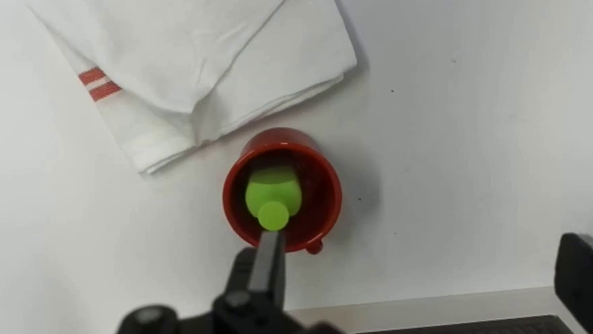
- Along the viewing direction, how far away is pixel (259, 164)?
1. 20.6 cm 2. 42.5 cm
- 2
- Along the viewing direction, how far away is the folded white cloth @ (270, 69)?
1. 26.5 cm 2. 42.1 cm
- 2
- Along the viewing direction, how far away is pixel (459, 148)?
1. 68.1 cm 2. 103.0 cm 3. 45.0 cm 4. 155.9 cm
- 3
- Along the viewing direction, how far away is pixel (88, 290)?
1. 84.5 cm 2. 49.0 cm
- 2
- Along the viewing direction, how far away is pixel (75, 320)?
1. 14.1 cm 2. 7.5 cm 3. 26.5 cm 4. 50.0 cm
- 4
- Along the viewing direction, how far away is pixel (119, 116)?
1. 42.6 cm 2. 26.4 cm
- 1
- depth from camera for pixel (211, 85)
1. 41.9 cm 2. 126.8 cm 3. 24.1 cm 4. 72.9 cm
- 1
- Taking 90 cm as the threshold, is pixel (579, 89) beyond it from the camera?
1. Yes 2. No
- 2
